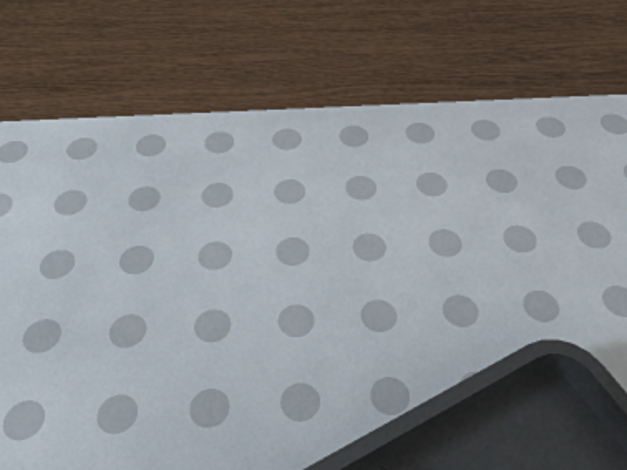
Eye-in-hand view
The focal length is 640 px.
Input: Please tell me the depth of the surface at [309, 50] as seen from the camera.
a. 122.5 centimetres b. 218.7 centimetres
Output: a
Input: Depth estimate for the surface at [35, 63], please.
a. 62.5 centimetres b. 120.3 centimetres
Output: b
Input: How much farther into the scene does the surface at [327, 221] lie than the surface at [191, 425]?
a. 4.0 centimetres b. 7.8 centimetres
Output: a
Input: How far into the scene is the surface at [304, 391], counting from the camera?
a. 11.9 centimetres b. 18.5 centimetres c. 7.6 centimetres
Output: b
Input: Report the depth value at the surface at [539, 256].
a. 21.0 centimetres b. 42.0 centimetres
Output: a
Input: depth of the surface at [433, 258]
a. 21.0 centimetres b. 39.7 centimetres
Output: a
